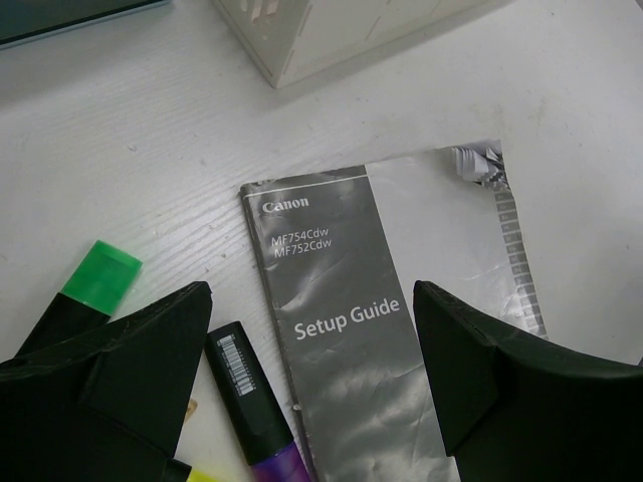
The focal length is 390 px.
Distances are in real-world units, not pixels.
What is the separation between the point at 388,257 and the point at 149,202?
0.499ft

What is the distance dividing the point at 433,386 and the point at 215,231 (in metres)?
0.163

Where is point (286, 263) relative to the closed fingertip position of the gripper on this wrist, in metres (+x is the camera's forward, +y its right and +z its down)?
(0.093, -0.017, -0.006)

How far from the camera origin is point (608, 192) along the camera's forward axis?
385 millimetres

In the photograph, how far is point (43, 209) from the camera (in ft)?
0.688

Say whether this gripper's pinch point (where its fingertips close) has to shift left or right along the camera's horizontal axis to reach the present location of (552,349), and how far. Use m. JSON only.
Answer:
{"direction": "right", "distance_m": 0.052}

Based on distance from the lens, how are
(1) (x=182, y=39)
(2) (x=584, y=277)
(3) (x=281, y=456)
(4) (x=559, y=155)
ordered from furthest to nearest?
(4) (x=559, y=155), (2) (x=584, y=277), (1) (x=182, y=39), (3) (x=281, y=456)

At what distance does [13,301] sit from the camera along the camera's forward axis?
0.640 feet

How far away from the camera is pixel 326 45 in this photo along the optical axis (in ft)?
0.870

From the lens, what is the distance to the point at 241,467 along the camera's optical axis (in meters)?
0.212

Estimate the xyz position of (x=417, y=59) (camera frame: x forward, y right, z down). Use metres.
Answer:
(0.337, 0.080, -0.161)

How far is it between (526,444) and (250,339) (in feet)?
0.602

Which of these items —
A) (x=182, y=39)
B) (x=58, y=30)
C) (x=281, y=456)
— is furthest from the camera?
(x=182, y=39)

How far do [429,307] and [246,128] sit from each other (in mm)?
191

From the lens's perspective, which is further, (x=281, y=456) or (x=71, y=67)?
(x=71, y=67)

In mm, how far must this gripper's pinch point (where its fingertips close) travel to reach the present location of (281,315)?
92

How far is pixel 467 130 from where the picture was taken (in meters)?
0.337

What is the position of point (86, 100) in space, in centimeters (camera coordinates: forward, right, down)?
(23.2, -14.1, -8.7)

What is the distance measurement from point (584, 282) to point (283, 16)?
0.322 m

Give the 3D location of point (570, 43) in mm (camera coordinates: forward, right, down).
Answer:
(426, 269, -223)

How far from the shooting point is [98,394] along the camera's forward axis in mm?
77

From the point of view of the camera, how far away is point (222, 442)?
21.2 cm

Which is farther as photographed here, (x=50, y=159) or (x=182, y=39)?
(x=182, y=39)

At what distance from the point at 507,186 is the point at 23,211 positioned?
11.42 inches

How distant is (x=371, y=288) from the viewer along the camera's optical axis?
0.830ft

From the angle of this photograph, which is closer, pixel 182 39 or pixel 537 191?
pixel 182 39

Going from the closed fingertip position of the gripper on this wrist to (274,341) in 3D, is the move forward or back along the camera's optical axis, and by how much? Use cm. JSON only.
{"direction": "forward", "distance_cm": 8.7}
